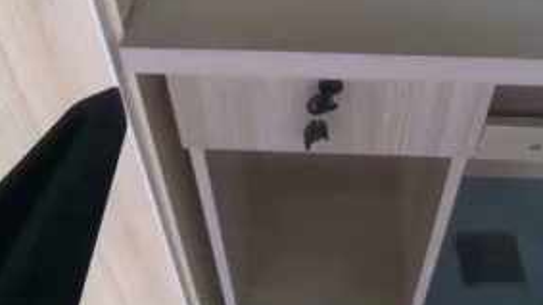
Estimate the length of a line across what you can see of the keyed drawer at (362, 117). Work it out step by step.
Physical span ~ 28.7 cm
Edges: (176, 111), (485, 121)
Span in the image = sqrt((485 - 176)**2 + (121 - 111)**2) = 309 px
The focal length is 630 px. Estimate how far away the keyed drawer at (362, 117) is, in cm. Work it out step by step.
Distance = focal length * physical span / span in the image = 630 * 28.7 / 309 = 58.5 cm
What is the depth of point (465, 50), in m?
0.516
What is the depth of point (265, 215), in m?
1.048
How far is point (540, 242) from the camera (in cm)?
115.2
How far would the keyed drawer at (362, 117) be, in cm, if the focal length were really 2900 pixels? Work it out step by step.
Distance = focal length * physical span / span in the image = 2900 * 28.7 / 309 = 269.4 cm
